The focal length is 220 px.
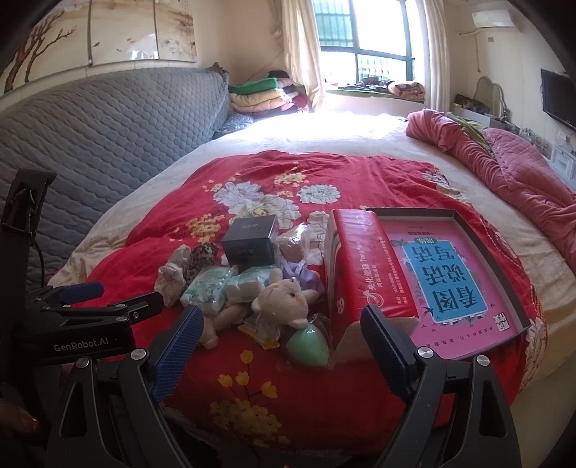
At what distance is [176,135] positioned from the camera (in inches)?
37.96

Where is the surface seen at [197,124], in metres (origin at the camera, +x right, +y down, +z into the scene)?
(-0.531, -0.752, 1.146)

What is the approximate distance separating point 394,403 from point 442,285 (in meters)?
0.190

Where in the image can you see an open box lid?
(493, 268)

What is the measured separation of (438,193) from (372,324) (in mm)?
514

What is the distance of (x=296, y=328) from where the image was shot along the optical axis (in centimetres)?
21.7

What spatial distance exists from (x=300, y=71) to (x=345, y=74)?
44.45 inches

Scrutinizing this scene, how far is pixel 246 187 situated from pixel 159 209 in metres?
0.248

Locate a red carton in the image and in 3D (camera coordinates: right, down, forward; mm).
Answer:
[354,266], at (71, 20, 215)

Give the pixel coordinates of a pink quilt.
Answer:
(514, 169)

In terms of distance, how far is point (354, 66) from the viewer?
248.4 centimetres

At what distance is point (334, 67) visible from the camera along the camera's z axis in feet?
8.327

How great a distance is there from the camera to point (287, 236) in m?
0.320

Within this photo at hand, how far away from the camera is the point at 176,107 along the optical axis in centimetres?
94.3

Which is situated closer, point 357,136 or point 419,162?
point 419,162

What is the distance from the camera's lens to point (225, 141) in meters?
1.082

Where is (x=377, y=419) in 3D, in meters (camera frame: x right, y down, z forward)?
(0.097, 0.180, 0.164)

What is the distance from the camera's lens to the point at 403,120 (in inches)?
61.13

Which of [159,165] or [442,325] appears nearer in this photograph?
[442,325]

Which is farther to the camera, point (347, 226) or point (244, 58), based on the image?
point (244, 58)
